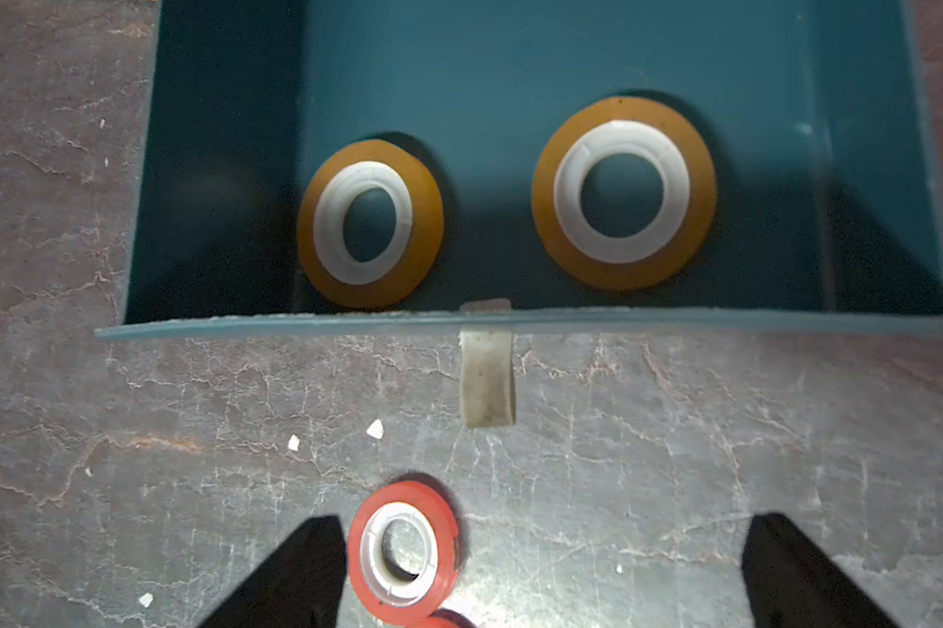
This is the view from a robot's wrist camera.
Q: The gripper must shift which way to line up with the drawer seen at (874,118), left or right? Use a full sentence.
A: To bring the tool in line with the drawer seen at (874,118), nudge it right.
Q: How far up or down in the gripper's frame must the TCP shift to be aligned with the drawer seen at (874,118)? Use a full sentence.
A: For the arm to point straight at the drawer seen at (874,118), its up/down shift in the gripper's own frame is 6.2 cm up.
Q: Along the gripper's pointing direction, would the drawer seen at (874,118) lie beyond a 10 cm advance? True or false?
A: False.
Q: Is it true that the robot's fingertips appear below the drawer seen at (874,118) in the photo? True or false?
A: True.
